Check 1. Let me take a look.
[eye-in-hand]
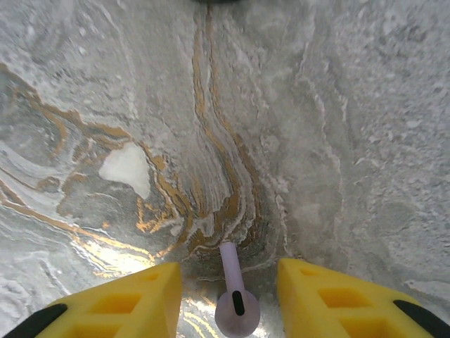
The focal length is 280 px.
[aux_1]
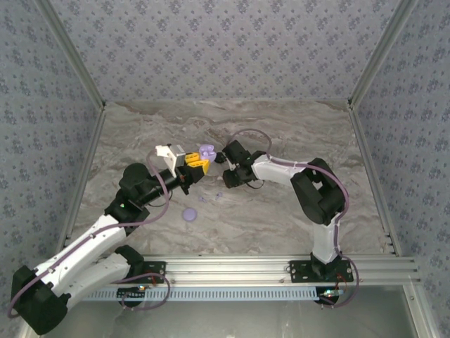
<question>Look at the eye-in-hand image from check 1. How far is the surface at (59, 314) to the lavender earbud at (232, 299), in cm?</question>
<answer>From the surface at (59, 314) to the lavender earbud at (232, 299) it is 4.9cm.</answer>
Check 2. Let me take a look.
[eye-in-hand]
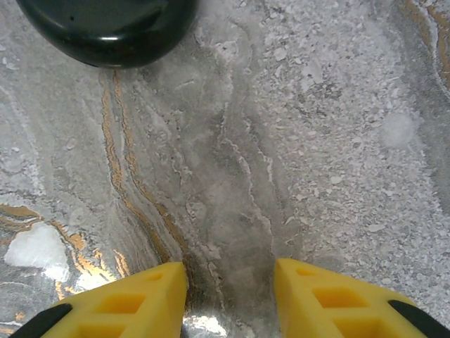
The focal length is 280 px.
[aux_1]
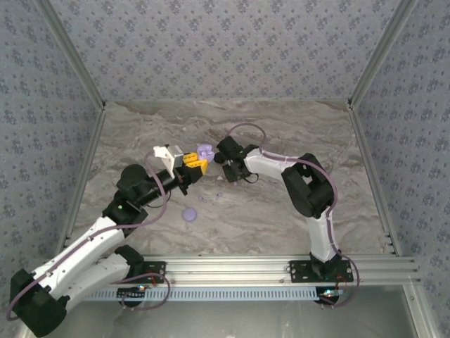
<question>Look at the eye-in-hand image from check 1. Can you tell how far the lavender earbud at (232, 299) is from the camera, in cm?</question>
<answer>The distance from the camera to the lavender earbud at (232, 299) comes out to 8.9cm.</answer>
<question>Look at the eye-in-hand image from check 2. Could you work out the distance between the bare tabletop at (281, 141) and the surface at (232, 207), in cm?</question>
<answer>A string stretched from the bare tabletop at (281, 141) to the surface at (232, 207) would measure 2.7cm.</answer>
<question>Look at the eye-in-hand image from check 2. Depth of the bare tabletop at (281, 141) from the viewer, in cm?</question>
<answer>The bare tabletop at (281, 141) sits 9.2cm from the camera.</answer>
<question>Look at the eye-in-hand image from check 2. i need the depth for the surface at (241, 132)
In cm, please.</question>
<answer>The estimated depth of the surface at (241, 132) from the camera is 9.1cm.</answer>
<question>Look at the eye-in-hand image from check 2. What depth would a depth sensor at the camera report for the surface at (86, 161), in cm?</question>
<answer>Measured from the camera, the surface at (86, 161) is 8.9cm away.</answer>
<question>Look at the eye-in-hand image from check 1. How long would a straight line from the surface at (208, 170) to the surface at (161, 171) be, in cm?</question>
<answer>The surface at (208, 170) and the surface at (161, 171) are 1.7cm apart.</answer>
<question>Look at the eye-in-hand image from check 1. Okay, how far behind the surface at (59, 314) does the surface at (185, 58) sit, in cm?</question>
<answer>The depth gap between the surface at (59, 314) and the farther surface at (185, 58) is 3.8cm.</answer>
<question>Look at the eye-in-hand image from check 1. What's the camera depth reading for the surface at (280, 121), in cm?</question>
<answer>The distance from the camera to the surface at (280, 121) comes out to 9.7cm.</answer>
